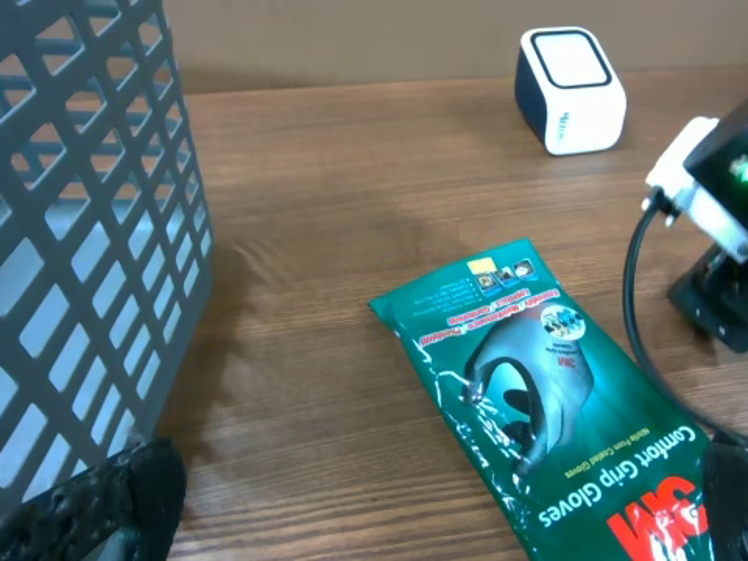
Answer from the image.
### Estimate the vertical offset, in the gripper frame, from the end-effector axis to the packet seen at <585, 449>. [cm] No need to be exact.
14cm down

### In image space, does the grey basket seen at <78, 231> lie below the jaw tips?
no

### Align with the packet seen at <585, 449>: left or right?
right

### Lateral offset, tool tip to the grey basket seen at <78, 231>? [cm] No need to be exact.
14cm left

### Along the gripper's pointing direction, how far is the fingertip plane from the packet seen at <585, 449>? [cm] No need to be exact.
about 15cm

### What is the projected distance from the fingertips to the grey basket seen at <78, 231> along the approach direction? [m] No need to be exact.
about 0.11m

